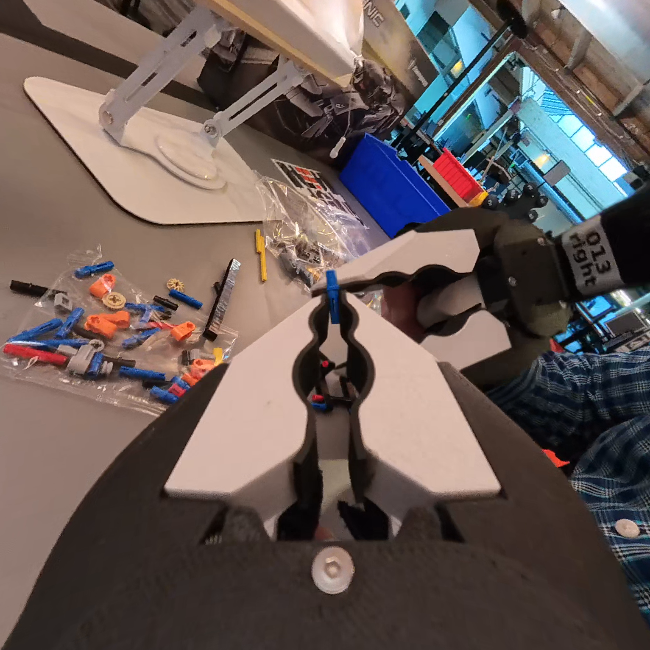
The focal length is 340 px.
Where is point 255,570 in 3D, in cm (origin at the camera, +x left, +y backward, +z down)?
(1.0, -4.9, 3.5)

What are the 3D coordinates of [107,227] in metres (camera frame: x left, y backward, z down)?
(0.157, -0.256, -0.070)

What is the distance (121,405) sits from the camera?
0.184 m

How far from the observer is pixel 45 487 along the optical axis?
147 millimetres

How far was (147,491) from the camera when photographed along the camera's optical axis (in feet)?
0.209

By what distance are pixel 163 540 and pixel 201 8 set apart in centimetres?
31.8

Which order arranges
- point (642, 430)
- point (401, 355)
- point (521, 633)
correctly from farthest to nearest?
point (642, 430), point (401, 355), point (521, 633)

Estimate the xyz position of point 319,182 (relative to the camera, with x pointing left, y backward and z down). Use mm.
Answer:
(7, -643, -265)

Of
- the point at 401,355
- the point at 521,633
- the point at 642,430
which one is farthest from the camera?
the point at 642,430

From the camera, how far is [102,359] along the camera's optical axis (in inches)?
7.54

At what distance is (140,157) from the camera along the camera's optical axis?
326 mm

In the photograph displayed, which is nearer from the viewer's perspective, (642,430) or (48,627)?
(48,627)

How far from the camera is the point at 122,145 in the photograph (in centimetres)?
31.8

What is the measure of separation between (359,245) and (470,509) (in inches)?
20.80

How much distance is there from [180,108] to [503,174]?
3672 millimetres

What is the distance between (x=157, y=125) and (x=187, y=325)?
0.895 ft

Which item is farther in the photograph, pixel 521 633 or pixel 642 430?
pixel 642 430

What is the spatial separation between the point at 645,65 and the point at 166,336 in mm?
4861

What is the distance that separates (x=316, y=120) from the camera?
2.080 ft

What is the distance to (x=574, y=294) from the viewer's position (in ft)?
0.677

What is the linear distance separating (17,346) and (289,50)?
0.934ft

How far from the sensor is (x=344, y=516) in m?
0.229
